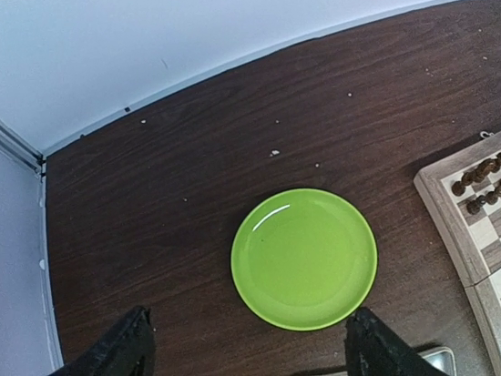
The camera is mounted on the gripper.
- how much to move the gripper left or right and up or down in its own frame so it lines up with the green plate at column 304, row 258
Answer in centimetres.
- It's 5.8cm to the right and 12.8cm down in the gripper's frame.
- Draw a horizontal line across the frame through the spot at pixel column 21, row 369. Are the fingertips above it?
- Yes.
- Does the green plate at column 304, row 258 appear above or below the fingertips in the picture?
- The green plate at column 304, row 258 appears above the fingertips in the picture.
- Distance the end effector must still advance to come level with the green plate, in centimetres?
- The green plate is 17.9cm ahead.
